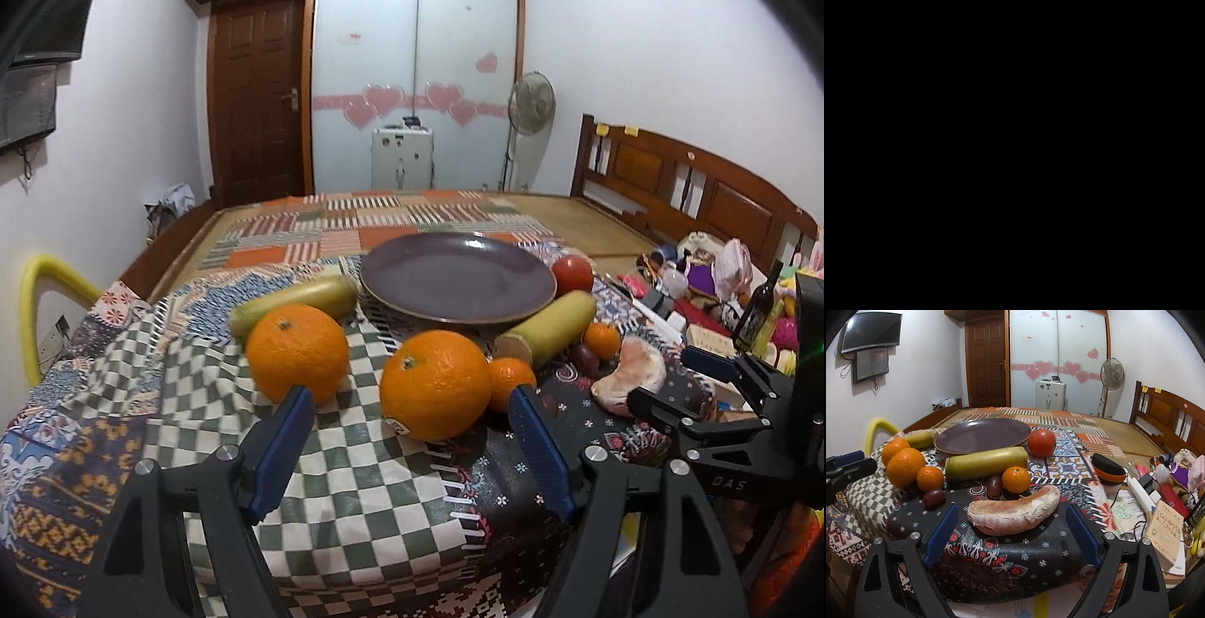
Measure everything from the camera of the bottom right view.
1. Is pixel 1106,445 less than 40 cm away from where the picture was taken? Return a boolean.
False
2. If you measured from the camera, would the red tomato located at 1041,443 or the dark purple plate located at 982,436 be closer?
The red tomato
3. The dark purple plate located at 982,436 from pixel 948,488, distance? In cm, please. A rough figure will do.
16 cm
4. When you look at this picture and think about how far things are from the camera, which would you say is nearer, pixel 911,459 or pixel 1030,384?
Pixel 911,459
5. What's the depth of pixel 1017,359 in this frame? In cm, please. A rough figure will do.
167 cm
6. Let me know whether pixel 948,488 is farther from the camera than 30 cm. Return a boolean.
False
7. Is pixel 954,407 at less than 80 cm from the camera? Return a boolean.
False
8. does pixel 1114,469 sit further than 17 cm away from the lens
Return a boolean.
True
